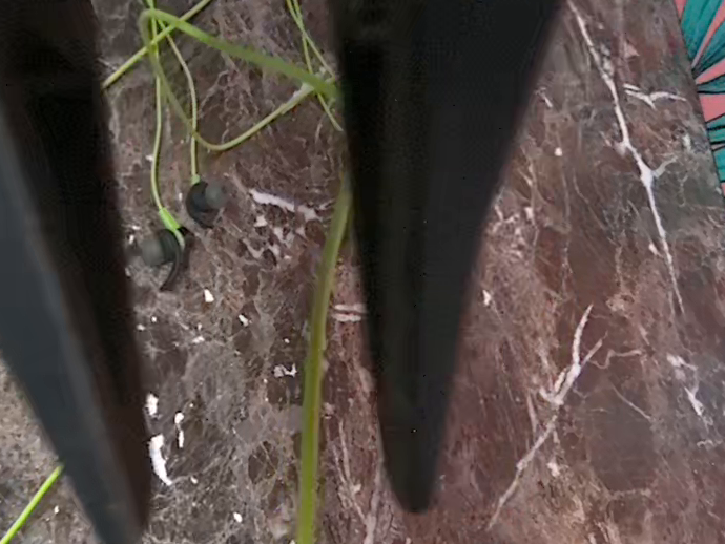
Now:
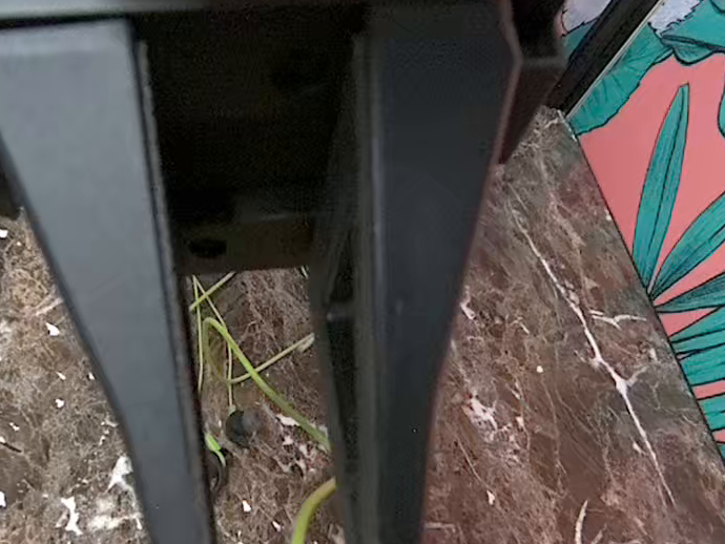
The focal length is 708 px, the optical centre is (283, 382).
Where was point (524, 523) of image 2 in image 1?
[520, 327]
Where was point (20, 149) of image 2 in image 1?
out of view
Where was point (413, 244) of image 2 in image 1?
moved
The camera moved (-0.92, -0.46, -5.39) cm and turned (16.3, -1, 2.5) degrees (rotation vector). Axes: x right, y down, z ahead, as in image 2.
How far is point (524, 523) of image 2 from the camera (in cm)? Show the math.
Match in image 1: (520, 327)
Lens distortion: small, but non-square pixels can throw off triangulation
Estimated depth ≈ 47.0 cm
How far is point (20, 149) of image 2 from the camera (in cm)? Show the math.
Match in image 1: out of view, so can't triangulate
Estimated depth ≈ 8.5 cm
